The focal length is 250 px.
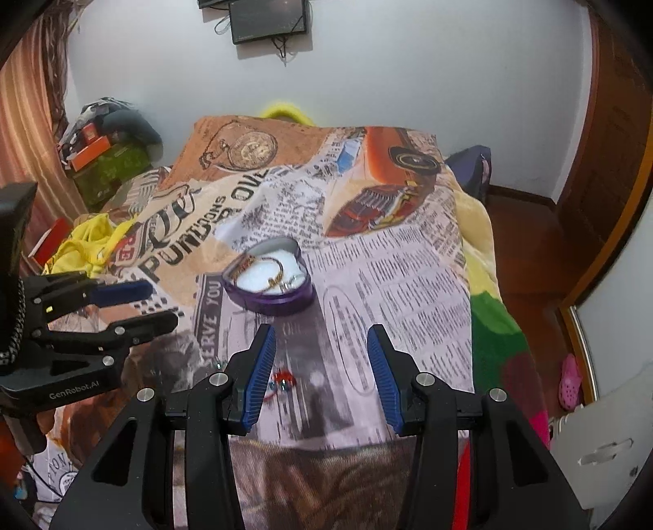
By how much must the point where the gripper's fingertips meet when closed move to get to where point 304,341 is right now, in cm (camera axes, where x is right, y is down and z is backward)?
(-1.5, 3.2, -10.4)

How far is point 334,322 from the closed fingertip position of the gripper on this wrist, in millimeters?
121

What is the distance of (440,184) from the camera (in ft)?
1.591

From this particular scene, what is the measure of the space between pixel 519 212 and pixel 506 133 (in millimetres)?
585

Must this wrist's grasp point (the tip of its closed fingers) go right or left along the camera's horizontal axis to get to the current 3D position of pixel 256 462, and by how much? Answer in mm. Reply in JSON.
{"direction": "left", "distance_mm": 48}

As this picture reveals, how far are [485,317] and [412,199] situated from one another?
0.855 feet

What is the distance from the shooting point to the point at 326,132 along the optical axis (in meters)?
0.780

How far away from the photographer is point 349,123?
1264 mm

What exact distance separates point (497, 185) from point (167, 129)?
91.68 inches

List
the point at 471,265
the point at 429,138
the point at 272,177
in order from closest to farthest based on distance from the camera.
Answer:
the point at 471,265 → the point at 272,177 → the point at 429,138

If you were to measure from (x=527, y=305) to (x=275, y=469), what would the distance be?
1282 mm

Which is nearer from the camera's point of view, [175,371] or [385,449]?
[385,449]

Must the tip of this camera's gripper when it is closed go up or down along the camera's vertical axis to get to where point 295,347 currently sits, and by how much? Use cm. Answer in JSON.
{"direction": "down", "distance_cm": 3.7}

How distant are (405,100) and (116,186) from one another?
1634mm

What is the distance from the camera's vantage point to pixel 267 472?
5.41 inches

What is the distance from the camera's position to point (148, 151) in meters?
1.408

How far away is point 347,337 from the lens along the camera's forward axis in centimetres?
23.3

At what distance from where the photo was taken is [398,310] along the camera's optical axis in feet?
0.823

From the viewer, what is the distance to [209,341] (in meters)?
0.239

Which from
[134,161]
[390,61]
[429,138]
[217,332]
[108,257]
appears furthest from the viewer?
[134,161]

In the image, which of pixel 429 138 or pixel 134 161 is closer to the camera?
pixel 429 138

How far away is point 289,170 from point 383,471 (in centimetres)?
47.2

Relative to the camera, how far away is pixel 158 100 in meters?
1.119

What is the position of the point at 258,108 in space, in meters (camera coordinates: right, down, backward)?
(-0.354, -0.941, -1.223)

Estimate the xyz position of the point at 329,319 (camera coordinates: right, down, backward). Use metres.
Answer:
(0.011, 0.050, -0.251)

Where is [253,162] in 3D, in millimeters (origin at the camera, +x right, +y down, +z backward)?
(-165, -270, -581)
